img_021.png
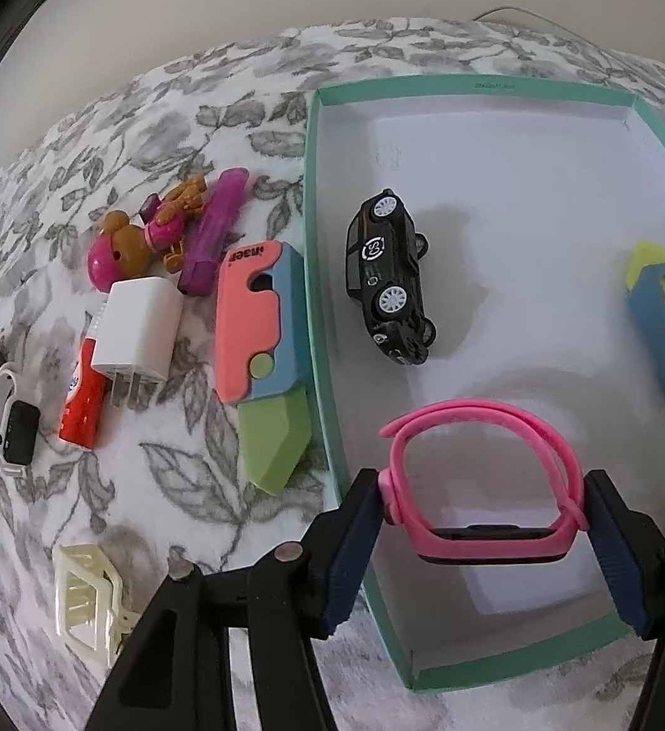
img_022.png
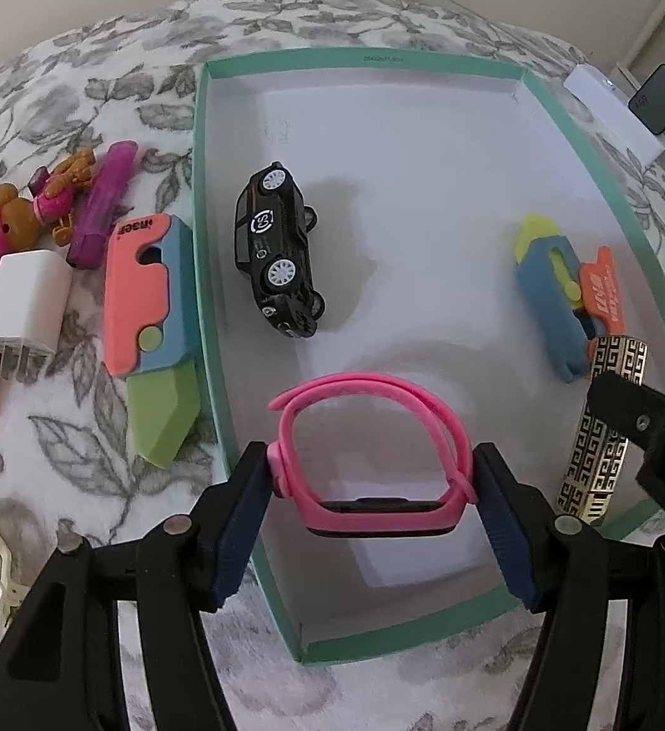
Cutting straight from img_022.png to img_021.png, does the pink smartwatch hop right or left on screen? right
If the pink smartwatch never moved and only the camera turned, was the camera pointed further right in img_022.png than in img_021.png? yes
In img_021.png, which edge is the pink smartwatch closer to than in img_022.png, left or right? right
